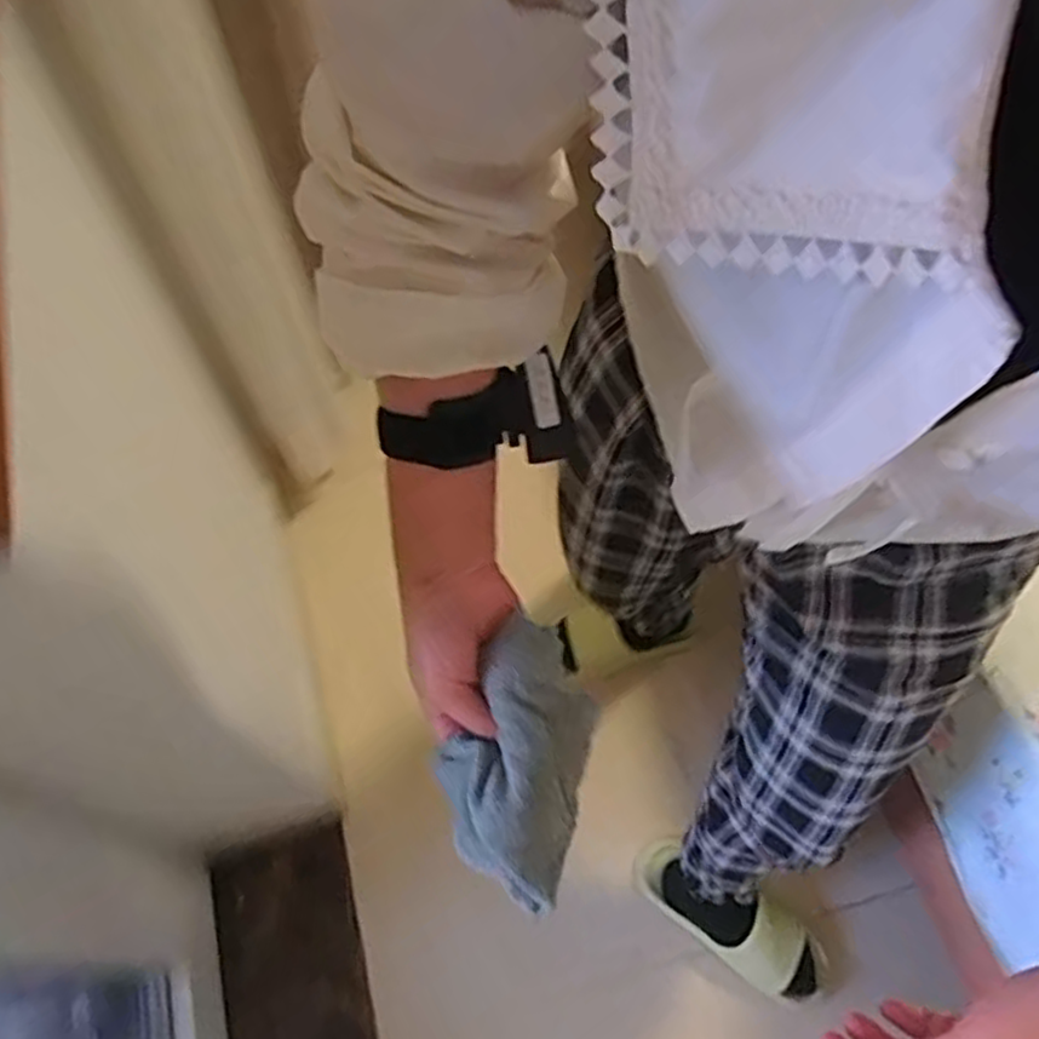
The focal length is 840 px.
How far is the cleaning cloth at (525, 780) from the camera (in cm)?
42.5
